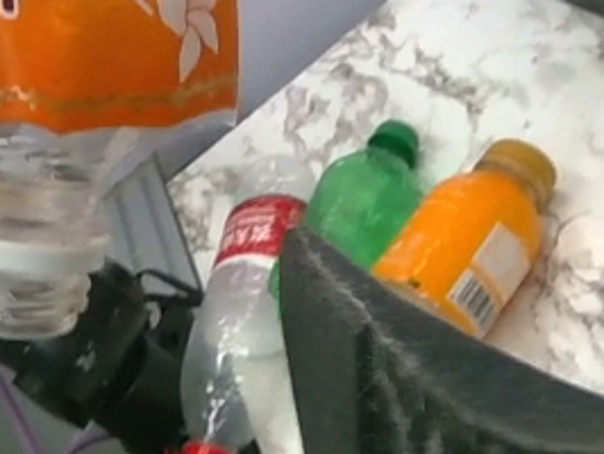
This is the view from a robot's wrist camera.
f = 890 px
Which is closest to the camera between the point at x=189, y=387 and the point at x=498, y=412?
(A) the point at x=498, y=412
(B) the point at x=189, y=387
A
The point at x=98, y=382 or the point at x=225, y=66: which one is farther away from the camera?
(A) the point at x=225, y=66
(B) the point at x=98, y=382
B
From where this photo was taken, how far away is the point at x=596, y=141?
(A) 0.37m
(B) 0.53m
(C) 0.76m
(D) 0.26m
B
Is the point at x=468, y=207 further back in the scene than the point at x=541, y=35?
(A) Yes
(B) No
B
Quick check: how far is the point at x=468, y=207 from the point at x=498, y=412?
(A) 0.67m
(B) 0.40m
B
